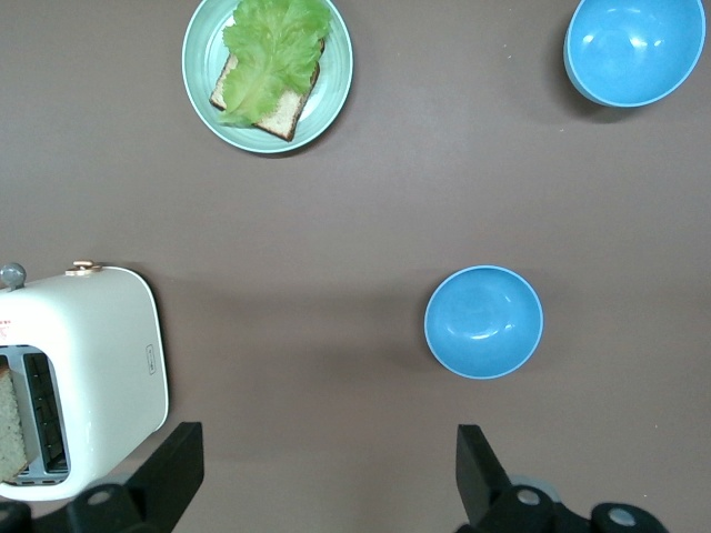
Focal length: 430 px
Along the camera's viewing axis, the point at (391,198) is 52.4 centimetres out.
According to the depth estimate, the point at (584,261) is 51.9 centimetres from the camera.
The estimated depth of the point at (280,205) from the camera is 53.6 centimetres.
